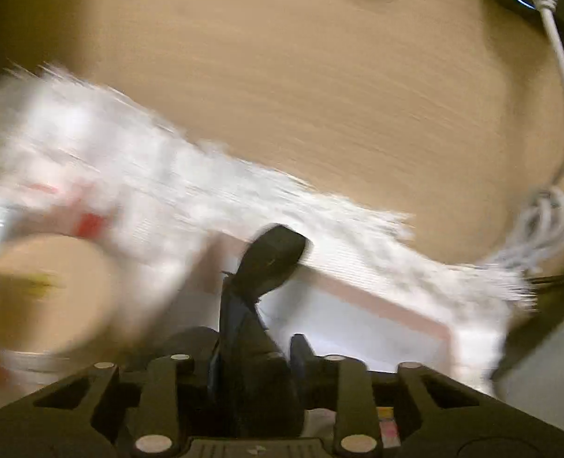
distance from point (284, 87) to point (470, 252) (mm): 210
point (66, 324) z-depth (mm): 117
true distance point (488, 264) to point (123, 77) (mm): 341
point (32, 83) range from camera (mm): 241
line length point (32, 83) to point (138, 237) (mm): 186
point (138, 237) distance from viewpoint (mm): 258
